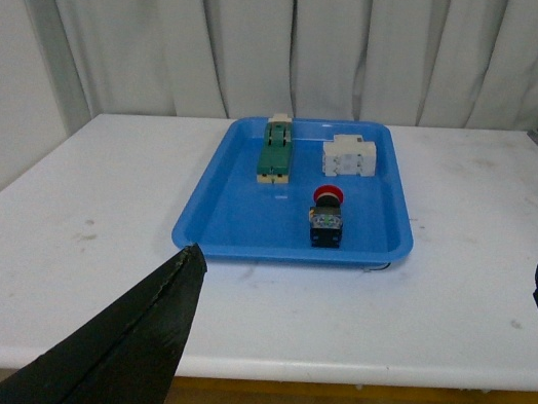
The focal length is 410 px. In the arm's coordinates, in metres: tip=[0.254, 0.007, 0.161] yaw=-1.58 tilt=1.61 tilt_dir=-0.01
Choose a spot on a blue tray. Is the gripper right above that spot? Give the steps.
Blue tray: pixel (240, 218)
Spot straight below the gripper: below the picture
Offset right in the picture ≈ -0.108 m
Offset up in the picture ≈ 0.345 m
Picture right, in the arm's axes = (cos(yaw), sin(yaw)) = (cos(-1.58), sin(-1.58)) = (-0.009, -1.000)
Picture up, in the arm's axes = (-sin(yaw), cos(yaw)) = (1.000, -0.009)
Move = offset right · picture right + offset up · picture up = -0.108 · (-0.009, -1.000) + 0.345 · (1.000, -0.009) = (0.346, 0.105) m
Goal = tip + move = (0.254, 0.007) + (0.346, 0.105) = (0.600, 0.112) m
Distance to move = √(0.346² + 0.105²) = 0.362 m
Lined up (within 0.02 m)? 0.362 ≥ 0.02, so no
